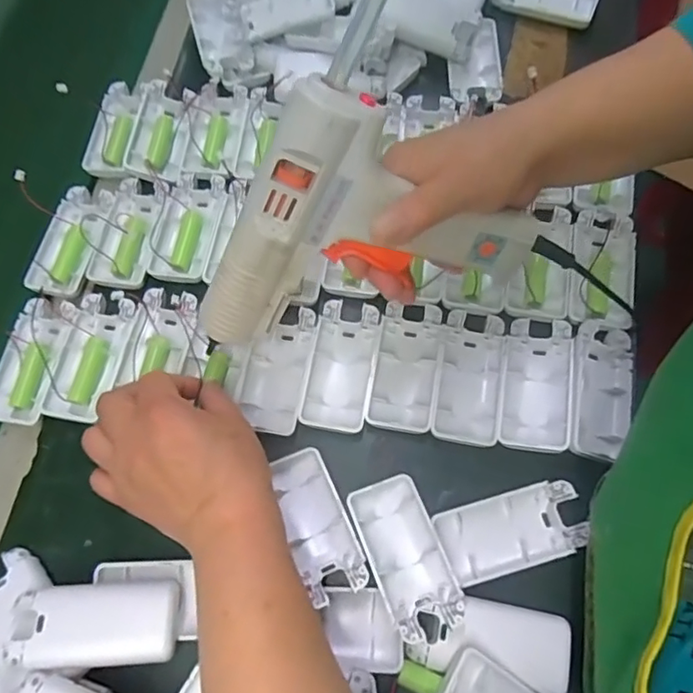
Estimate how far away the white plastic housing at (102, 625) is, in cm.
33.8
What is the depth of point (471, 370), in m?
0.395
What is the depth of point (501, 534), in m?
0.358
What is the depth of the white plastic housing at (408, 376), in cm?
41.0
